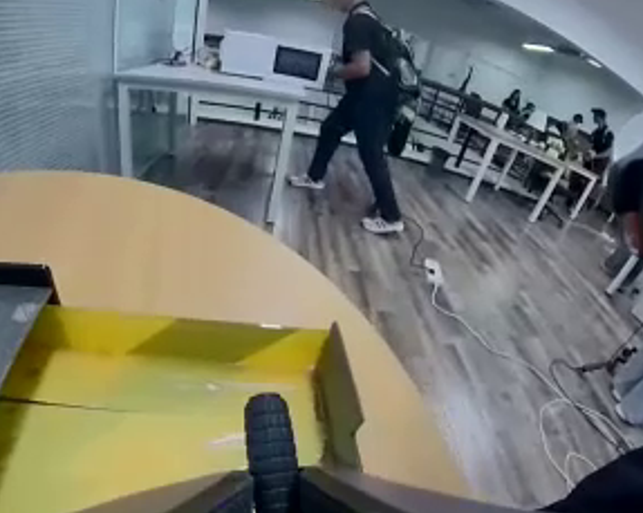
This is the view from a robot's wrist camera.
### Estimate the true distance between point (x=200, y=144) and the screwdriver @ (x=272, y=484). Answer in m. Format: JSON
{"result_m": 3.3}

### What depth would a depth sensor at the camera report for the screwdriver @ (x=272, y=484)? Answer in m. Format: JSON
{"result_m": 0.1}

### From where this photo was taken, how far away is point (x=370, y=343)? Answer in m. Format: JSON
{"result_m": 0.3}

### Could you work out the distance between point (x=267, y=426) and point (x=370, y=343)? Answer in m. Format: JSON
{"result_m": 0.2}

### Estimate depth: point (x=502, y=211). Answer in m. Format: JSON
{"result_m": 3.5}

